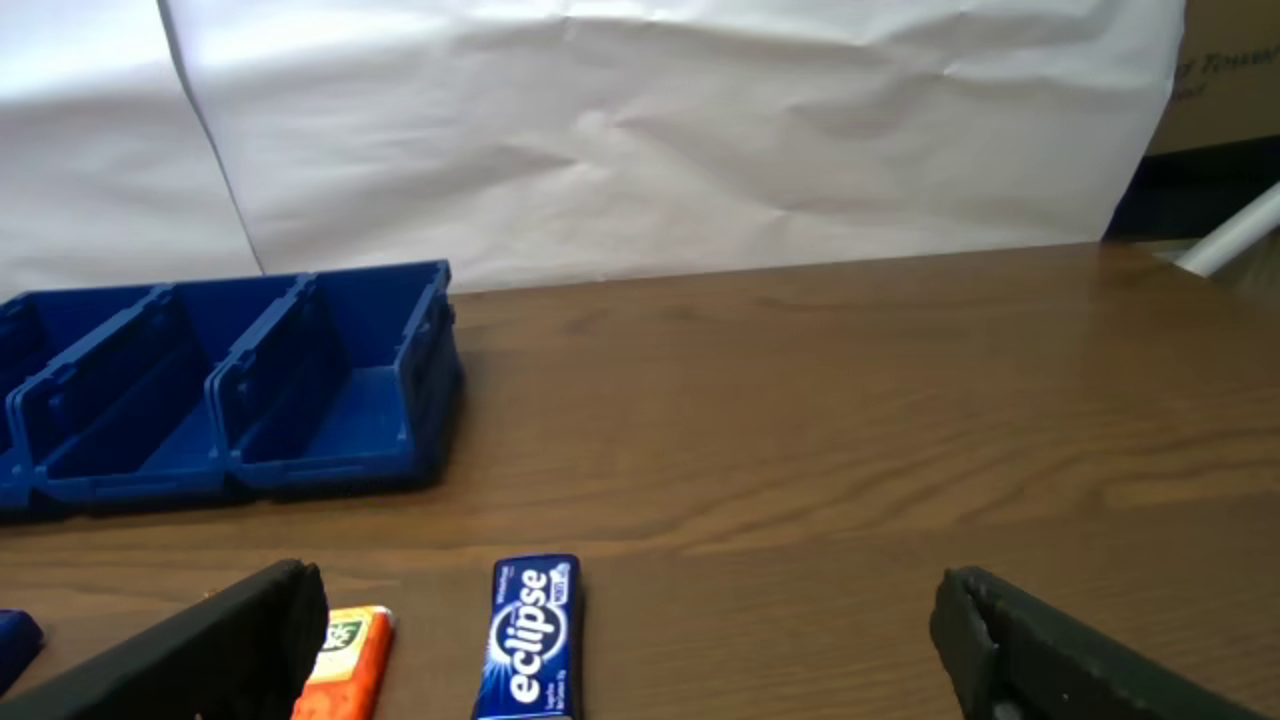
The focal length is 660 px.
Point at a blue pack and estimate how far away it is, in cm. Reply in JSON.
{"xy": [533, 639], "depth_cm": 25.2}
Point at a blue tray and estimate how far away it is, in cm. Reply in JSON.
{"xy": [239, 391], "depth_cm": 35.4}
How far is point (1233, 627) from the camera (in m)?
0.274
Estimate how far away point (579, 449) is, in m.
0.404
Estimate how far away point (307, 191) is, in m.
0.549
